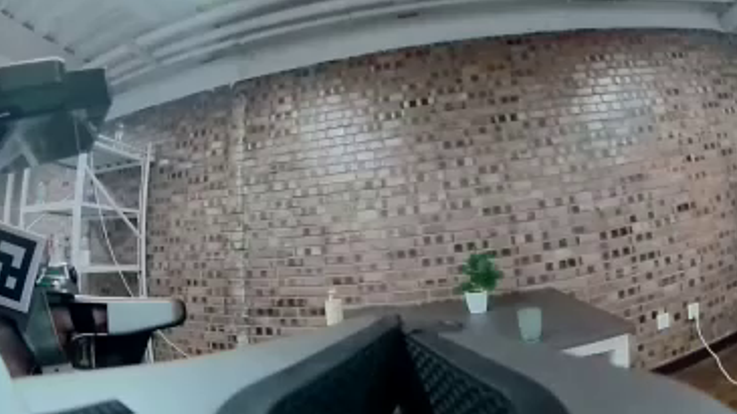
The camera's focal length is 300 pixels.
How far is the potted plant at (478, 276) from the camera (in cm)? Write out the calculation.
Real span ~ 25.2 cm
Edge pixels: (467, 305), (488, 255)
Span in pixels = sqrt((488 - 467)**2 + (305 - 255)**2) = 54 px
Depth = focal length * real span / span in pixels = 300 * 25.2 / 54 = 140.0 cm
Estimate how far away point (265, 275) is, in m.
1.751
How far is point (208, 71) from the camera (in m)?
2.154
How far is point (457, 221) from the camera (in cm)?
169.0
